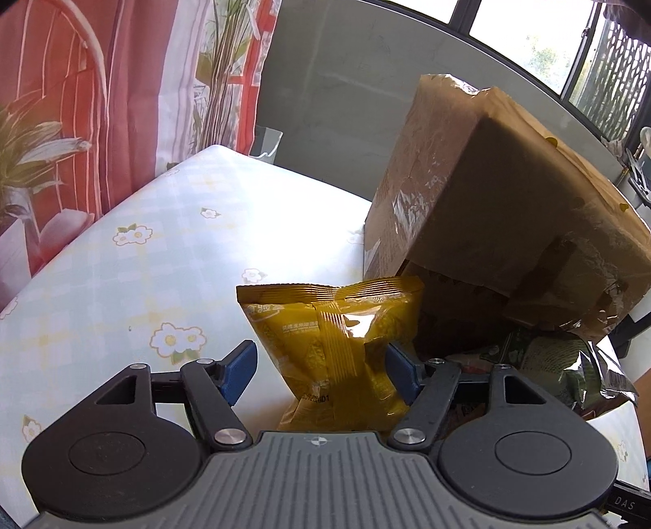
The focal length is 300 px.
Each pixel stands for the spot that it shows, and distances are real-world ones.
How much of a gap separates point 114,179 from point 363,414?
1.351 ft

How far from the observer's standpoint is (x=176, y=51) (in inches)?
12.37

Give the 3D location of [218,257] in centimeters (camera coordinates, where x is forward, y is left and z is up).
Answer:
(29.9, 10.3, 1.9)

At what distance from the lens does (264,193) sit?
0.413m

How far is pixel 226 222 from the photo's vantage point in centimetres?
34.4

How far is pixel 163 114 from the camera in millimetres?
372

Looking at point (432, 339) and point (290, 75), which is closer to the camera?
point (432, 339)

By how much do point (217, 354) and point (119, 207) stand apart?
238 millimetres

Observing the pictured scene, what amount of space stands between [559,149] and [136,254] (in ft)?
1.206

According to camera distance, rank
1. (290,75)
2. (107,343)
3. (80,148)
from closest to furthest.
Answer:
(107,343), (80,148), (290,75)

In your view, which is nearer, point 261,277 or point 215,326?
point 215,326

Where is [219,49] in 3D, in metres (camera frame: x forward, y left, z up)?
(0.408, 0.176, 0.401)

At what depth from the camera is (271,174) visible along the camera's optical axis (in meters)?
0.462

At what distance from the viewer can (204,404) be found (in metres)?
0.072

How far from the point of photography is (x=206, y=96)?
0.455 m

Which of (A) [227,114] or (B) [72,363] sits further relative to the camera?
(A) [227,114]

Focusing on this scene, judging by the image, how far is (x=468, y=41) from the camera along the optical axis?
39.48 inches

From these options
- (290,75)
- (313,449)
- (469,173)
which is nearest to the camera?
(313,449)

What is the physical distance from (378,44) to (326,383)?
4.604 ft

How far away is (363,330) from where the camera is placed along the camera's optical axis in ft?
0.472

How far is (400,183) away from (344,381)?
205 mm

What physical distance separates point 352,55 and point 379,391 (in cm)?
138.9

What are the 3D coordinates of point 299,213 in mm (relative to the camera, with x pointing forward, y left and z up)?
(398, 27, 82)
